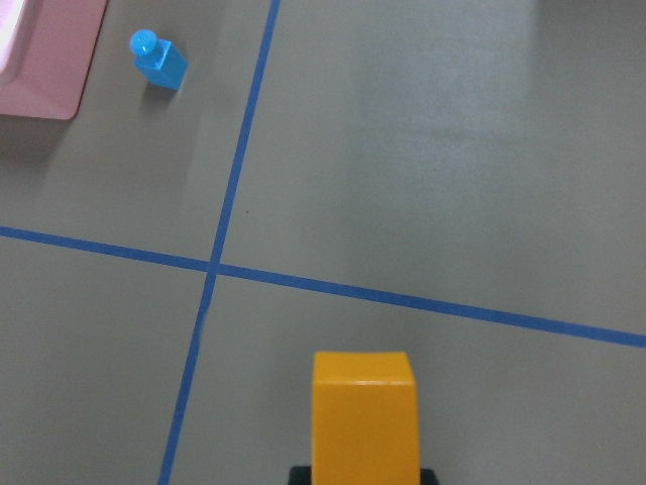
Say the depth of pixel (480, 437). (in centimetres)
About 37 cm.
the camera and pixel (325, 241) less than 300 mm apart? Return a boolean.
false
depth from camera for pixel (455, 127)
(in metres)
I'd estimate 0.42 m.
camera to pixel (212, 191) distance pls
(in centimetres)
I'd estimate 44 cm.
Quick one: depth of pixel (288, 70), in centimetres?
That's 46 cm.
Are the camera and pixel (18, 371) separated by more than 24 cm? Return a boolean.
true
